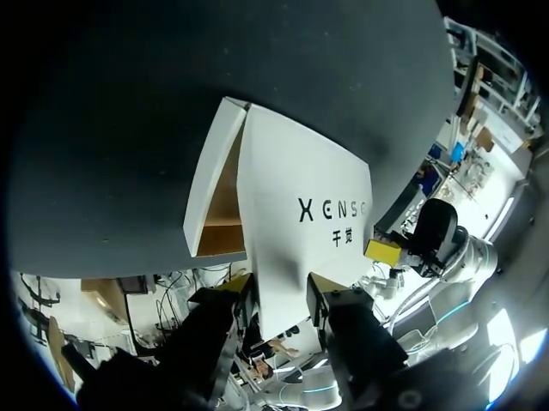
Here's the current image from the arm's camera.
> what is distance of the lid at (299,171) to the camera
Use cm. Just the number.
13.1
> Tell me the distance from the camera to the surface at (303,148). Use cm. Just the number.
13.6
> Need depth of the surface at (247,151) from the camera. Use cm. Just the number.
10.5
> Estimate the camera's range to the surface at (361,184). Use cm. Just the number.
22.0
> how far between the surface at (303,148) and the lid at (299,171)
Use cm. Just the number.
2.0
